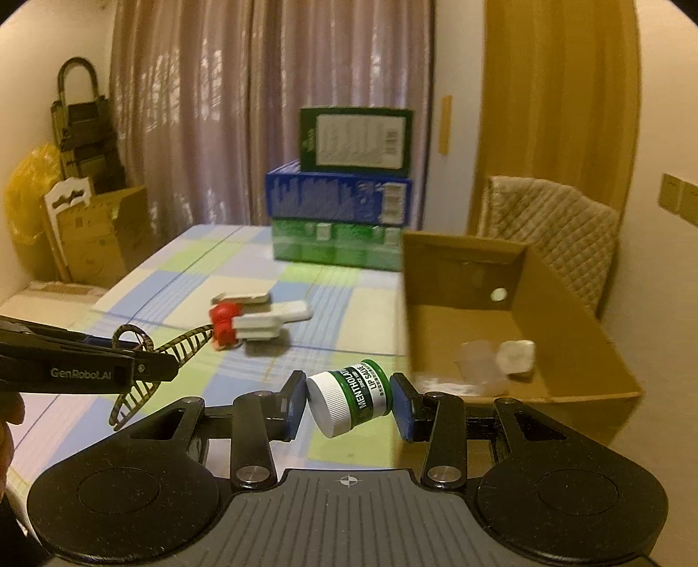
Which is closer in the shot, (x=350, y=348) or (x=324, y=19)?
(x=350, y=348)

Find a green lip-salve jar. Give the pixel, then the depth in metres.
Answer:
(349,399), 0.123 metres

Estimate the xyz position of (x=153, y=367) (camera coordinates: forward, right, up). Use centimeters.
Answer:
(16.4, -11.4, -3.9)

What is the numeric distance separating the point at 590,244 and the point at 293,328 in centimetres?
77.0

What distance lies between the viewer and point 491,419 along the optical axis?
0.272 ft

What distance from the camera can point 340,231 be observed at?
2.014ft

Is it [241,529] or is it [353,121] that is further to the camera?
[353,121]

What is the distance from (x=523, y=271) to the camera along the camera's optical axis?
47.8 cm

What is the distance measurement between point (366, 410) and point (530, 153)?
2.634ft

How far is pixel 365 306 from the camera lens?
534 millimetres

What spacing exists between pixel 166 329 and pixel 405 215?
1.493 feet

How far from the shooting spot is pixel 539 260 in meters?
0.419

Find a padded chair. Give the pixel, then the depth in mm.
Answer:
(554, 227), 688 mm

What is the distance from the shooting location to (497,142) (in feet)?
2.165

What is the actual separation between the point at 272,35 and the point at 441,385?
1648 mm

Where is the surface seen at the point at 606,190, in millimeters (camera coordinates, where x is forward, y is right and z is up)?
(663, 718, 308)

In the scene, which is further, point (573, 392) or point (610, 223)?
point (610, 223)

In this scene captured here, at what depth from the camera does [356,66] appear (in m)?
1.237

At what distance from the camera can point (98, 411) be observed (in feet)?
1.009

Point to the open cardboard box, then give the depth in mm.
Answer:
[567,332], 330 mm
